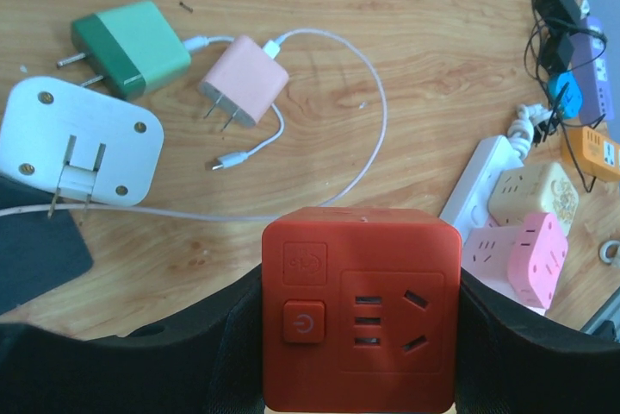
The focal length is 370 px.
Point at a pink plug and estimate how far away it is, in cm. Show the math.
Pixel: (513, 256)
Edge pixels: (468, 237), (562, 267)
Span in the image = √((562 - 468)² + (267 - 237)²) = 99 px
Physical span ≈ 8.0 cm
Distance = focal length × physical span / span in the image = 370 × 8.0 / 99 = 29.9 cm
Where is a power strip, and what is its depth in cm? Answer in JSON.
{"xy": [495, 159], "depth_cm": 38.5}
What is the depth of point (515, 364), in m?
0.064
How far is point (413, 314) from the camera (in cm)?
10.9
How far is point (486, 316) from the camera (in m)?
0.083
